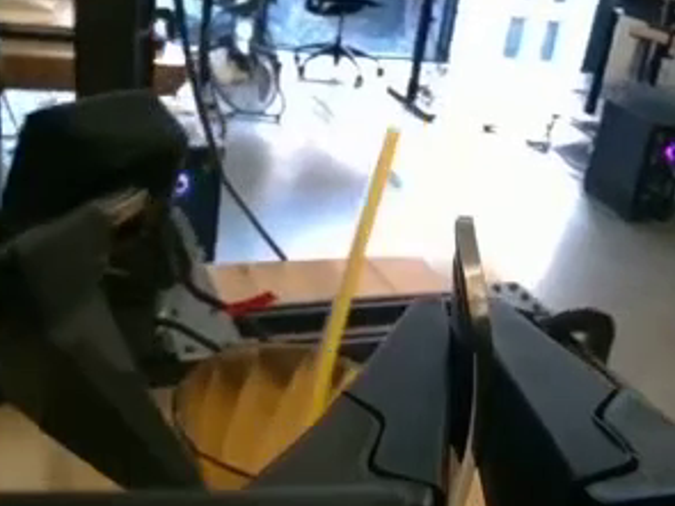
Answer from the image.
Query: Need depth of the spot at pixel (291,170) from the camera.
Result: around 138.1 in
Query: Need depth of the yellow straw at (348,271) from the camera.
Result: around 13.4 in
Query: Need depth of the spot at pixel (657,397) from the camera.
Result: around 84.7 in
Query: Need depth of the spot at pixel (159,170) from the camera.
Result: around 8.6 in
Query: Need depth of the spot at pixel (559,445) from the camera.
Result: around 2.6 in
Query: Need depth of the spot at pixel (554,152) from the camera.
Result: around 163.3 in
